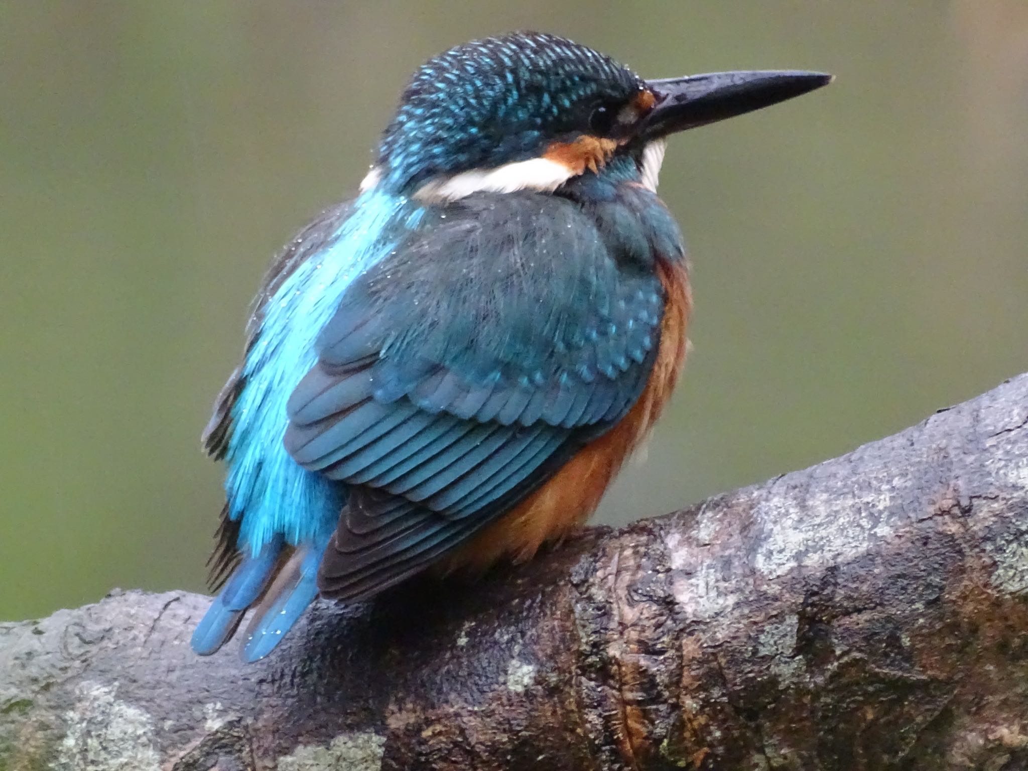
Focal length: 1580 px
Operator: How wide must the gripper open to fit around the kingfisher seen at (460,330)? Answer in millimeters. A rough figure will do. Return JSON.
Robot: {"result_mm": 67}
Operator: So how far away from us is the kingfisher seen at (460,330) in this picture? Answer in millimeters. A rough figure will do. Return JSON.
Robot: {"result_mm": 266}
